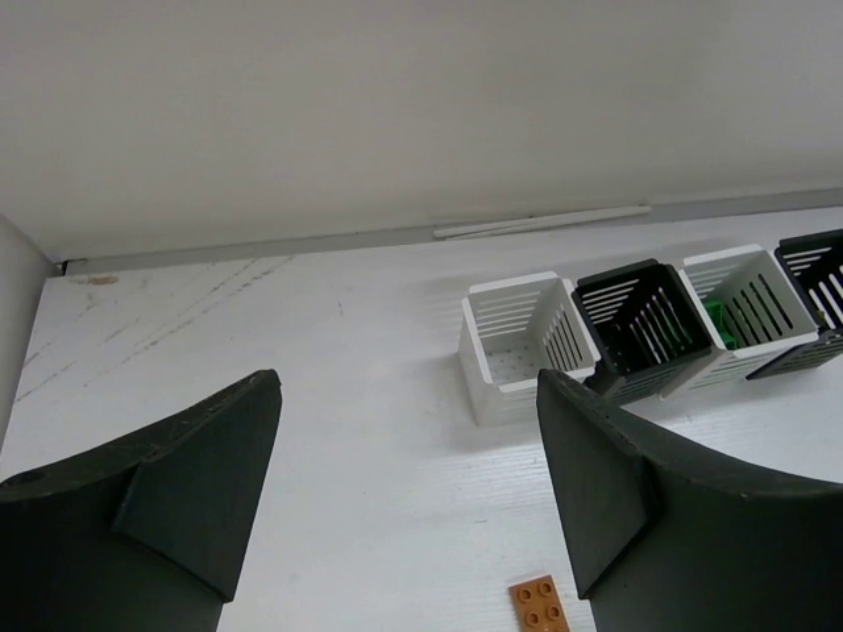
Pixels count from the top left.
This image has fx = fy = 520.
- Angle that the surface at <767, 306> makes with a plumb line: 1 deg
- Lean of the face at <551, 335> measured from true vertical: 0 deg
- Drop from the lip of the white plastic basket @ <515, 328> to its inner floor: 0.105m
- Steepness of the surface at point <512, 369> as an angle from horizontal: 2 deg
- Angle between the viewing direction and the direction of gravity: 28 deg
